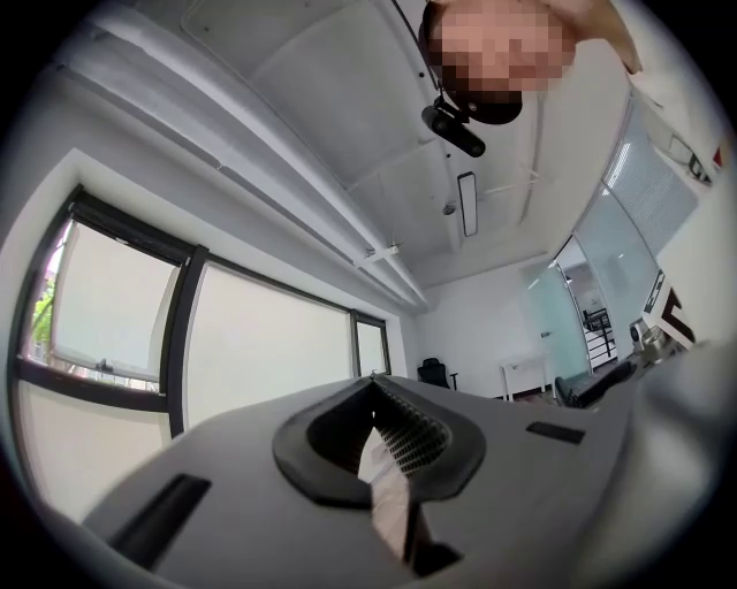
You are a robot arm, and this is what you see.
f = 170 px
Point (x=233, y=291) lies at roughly 1.030 metres from the camera.
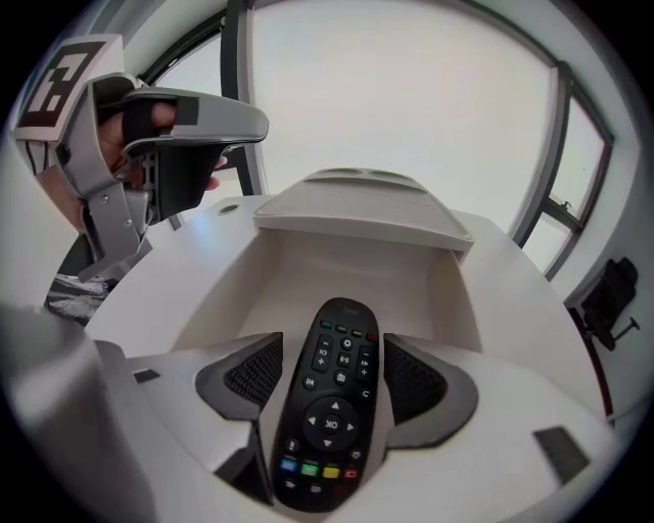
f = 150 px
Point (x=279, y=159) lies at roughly 0.682 metres from the camera.
